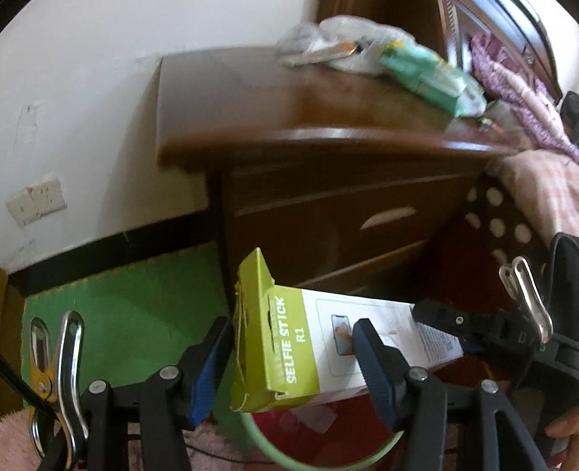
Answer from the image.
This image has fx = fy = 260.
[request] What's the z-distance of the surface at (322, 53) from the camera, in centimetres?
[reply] Looks like 26.9 cm.
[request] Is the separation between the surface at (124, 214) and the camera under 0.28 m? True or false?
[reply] false
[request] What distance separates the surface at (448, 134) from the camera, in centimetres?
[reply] Approximately 18.5 cm.
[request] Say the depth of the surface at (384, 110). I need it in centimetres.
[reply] About 18.1 cm from the camera.
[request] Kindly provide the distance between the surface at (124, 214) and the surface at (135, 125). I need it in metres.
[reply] Just about 0.231 m.
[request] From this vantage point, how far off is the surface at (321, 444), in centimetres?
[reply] 39.4 cm, roughly.
